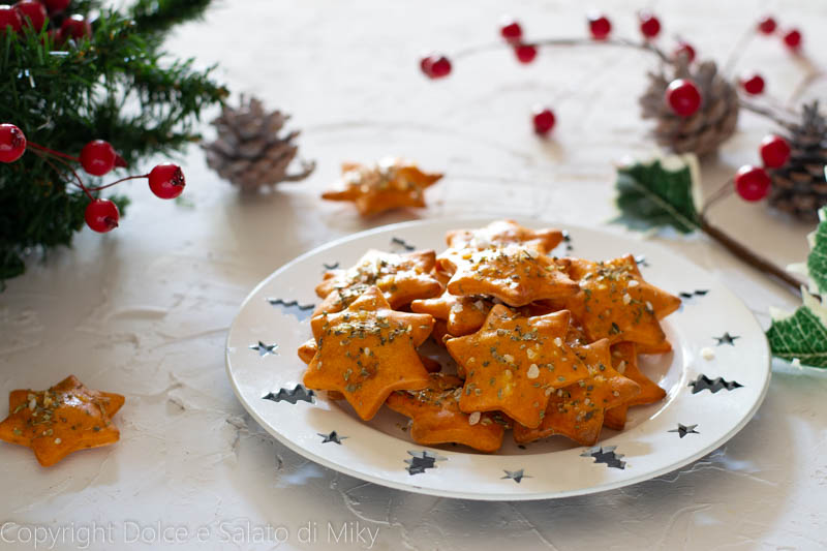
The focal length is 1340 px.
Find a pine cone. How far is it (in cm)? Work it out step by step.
Pixel: (253, 147)
Endpoints: (213, 121), (304, 178)
Apparent span = sqrt((304 - 213)^2 + (178 - 121)^2) = 107 px
Real span ≈ 5.7 cm
Distance from the camera = focal length * real span / apparent span = 1340 * 5.7 / 107 = 71.4 cm
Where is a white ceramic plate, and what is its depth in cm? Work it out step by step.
Pixel: (512, 467)
Endpoints: (231, 380), (764, 389)
Apparent span = sqrt((764 - 231)^2 + (389 - 380)^2) = 533 px
Real span ≈ 20.4 cm
Distance from the camera = focal length * real span / apparent span = 1340 * 20.4 / 533 = 51.3 cm
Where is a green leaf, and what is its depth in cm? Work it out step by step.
Pixel: (657, 195)
Endpoints: (617, 188), (694, 203)
Apparent span = sqrt((694 - 617)^2 + (203 - 188)^2) = 78 px
Real span ≈ 4.0 cm
Distance from the camera = focal length * real span / apparent span = 1340 * 4.0 / 78 = 68.7 cm
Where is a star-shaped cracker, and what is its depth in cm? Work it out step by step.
Pixel: (516, 364)
Endpoints: (465, 378), (571, 348)
Apparent span = sqrt((571 - 465)^2 + (378 - 348)^2) = 110 px
Real span ≈ 4.1 cm
Distance from the camera = focal length * real span / apparent span = 1340 * 4.1 / 110 = 49.9 cm
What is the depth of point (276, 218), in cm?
70.0
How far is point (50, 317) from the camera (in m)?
0.604
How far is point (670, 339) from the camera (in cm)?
56.1
